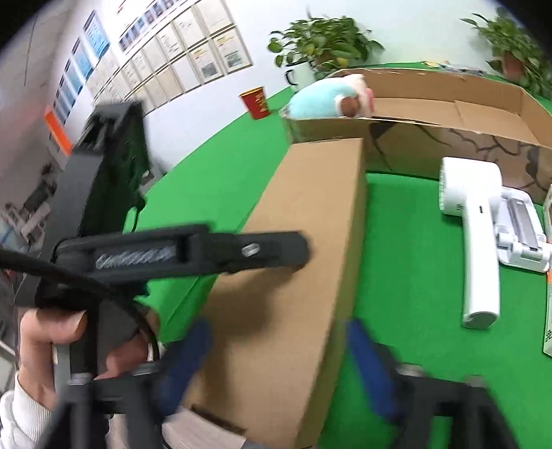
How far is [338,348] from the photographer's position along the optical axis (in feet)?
0.42

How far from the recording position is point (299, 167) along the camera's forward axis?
22.3 centimetres

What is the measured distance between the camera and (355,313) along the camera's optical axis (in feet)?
0.56

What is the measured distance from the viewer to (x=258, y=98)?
2.009ft

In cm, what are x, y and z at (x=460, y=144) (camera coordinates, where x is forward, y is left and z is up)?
(19.6, -19.3, 9.2)

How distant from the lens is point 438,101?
418 millimetres

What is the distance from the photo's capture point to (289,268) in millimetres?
143

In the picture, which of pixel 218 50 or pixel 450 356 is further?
pixel 218 50

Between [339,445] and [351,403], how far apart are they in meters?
0.03

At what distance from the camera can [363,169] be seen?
22.8 cm

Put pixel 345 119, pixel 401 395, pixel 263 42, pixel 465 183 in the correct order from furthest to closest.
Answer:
pixel 263 42 → pixel 345 119 → pixel 465 183 → pixel 401 395

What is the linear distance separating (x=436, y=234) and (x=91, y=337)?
0.28 meters

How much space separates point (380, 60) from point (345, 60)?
28.1 cm

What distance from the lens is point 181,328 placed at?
20.9 centimetres

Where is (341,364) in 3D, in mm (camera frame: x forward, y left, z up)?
(137, -43, -91)

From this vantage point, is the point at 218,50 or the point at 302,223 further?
the point at 218,50

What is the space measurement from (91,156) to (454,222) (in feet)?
0.94

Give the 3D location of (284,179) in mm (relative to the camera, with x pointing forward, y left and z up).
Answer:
(217, -7, 41)

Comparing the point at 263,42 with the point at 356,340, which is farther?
the point at 263,42

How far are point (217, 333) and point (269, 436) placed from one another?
0.213 feet

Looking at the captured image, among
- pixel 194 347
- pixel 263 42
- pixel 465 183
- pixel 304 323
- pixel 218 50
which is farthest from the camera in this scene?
pixel 218 50

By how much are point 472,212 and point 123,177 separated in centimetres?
25.9

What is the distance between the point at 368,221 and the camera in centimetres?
23.4
